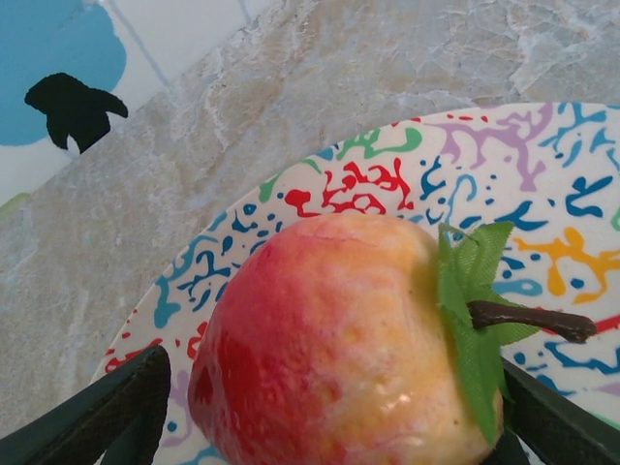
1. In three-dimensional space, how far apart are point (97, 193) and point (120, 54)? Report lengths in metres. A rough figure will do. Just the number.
0.07
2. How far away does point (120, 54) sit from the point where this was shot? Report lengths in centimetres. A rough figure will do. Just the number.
19
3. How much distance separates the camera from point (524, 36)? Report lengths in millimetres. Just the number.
143
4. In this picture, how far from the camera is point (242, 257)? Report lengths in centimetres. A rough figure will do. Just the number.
13
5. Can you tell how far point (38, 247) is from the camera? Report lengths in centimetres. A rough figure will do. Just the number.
17
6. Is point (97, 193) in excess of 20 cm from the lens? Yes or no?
No.
